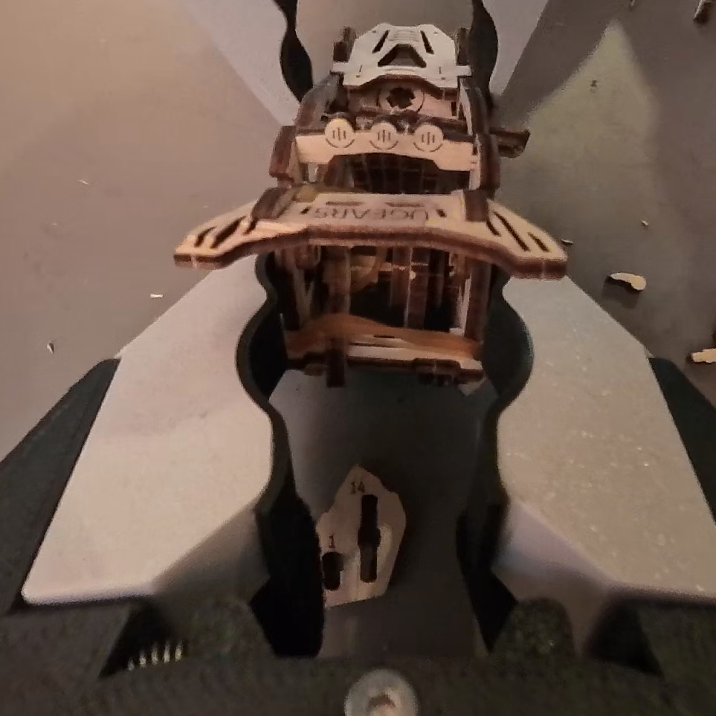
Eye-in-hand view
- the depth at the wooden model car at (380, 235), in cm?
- Somewhere near 9.2 cm.
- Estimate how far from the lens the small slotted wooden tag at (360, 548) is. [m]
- Roughly 0.147 m.
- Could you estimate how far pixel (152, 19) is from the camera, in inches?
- Approximately 7.2 in.
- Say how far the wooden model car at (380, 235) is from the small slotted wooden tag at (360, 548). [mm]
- It's about 84 mm.
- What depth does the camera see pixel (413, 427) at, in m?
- About 0.155 m from the camera.
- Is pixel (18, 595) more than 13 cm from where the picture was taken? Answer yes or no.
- no
